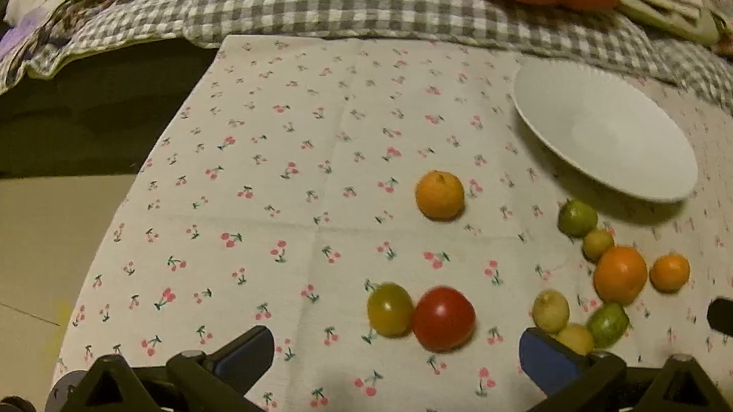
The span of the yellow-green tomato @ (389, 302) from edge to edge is 0.027 m.
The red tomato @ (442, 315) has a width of 0.038 m.
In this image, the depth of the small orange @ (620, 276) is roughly 0.230 m.
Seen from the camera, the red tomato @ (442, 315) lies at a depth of 0.214 m.
